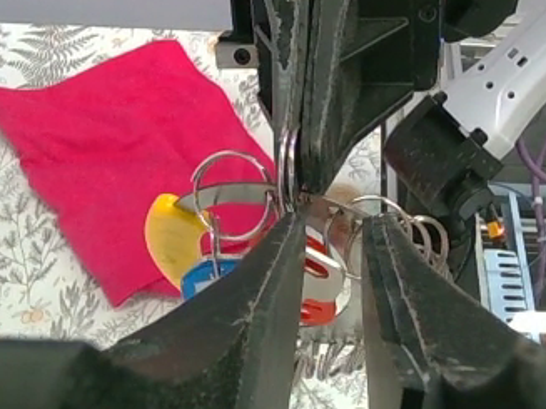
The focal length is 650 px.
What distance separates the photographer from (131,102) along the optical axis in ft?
2.266

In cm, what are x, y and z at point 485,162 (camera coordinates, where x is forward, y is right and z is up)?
(48.4, 16.3, 3.2)

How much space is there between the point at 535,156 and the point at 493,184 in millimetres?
64

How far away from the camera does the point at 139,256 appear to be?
58.4cm

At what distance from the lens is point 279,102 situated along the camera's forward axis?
152 mm

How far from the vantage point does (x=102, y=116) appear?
0.677 m

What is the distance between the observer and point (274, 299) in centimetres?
9.8

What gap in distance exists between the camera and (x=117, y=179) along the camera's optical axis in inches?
24.86

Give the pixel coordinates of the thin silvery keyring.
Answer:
[196, 181]

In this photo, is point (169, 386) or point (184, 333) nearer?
point (169, 386)

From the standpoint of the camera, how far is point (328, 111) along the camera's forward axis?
0.492 ft

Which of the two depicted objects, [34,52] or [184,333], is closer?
[184,333]

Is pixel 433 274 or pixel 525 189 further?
pixel 525 189

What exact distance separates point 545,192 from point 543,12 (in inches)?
9.09

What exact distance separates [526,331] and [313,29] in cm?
47.0

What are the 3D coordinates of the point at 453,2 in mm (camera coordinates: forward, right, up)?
(303, 88, 99)

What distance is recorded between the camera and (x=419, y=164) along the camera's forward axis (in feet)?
1.634

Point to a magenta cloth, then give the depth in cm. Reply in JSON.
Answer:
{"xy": [107, 139], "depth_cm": 65.6}

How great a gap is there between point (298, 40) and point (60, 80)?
64.5 cm
